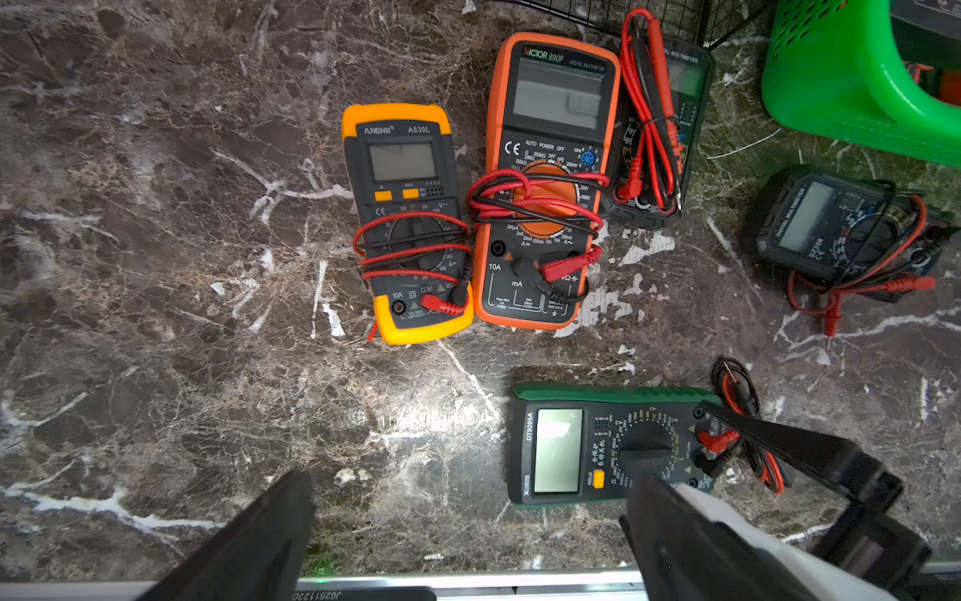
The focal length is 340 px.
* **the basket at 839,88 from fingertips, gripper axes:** 0.22 metres right, 0.10 metres up, 0.17 metres forward
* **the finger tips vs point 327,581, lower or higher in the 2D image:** higher
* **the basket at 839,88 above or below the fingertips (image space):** above
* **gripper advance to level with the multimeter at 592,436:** 0.12 metres
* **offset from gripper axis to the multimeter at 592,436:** 0.09 metres right, 0.11 metres down
